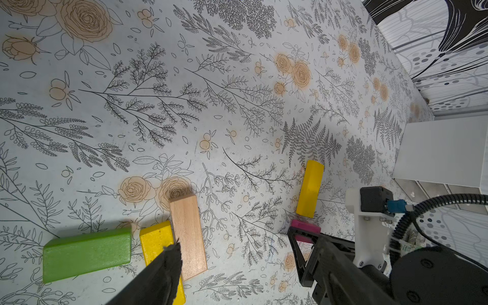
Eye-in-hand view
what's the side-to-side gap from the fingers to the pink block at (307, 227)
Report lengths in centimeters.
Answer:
Around 10.4 cm to the right.
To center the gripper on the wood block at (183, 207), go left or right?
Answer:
Hmm, left.
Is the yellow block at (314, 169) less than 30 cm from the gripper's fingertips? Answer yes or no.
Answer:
yes
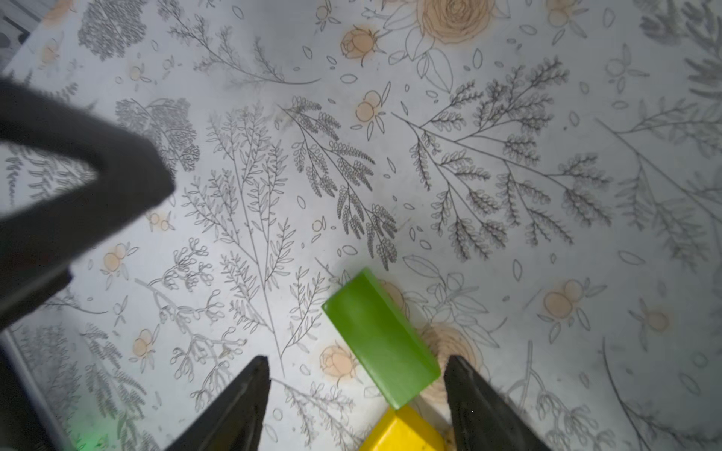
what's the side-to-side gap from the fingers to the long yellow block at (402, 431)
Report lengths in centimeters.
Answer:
Around 2.1 cm to the right.
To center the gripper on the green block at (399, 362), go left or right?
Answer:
Hmm, right.
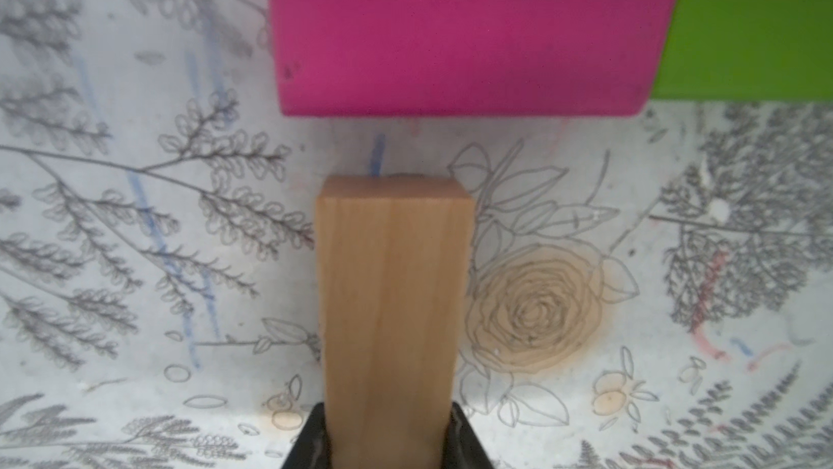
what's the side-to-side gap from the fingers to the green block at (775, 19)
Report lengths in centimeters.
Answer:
Around 6.2 cm to the right.
